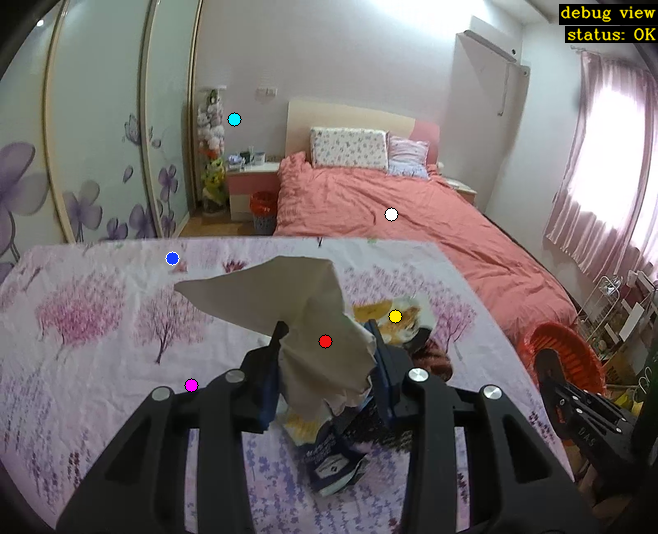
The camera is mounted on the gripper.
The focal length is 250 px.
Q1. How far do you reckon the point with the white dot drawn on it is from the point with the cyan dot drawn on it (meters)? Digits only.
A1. 1.58

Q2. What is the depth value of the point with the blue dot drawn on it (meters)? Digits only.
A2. 0.39

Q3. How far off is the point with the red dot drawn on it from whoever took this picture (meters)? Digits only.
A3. 0.10

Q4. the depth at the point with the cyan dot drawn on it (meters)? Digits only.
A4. 1.79

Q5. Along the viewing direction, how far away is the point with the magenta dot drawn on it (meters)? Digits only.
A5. 0.22

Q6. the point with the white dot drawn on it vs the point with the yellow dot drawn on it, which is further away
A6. point with the white dot drawn on it

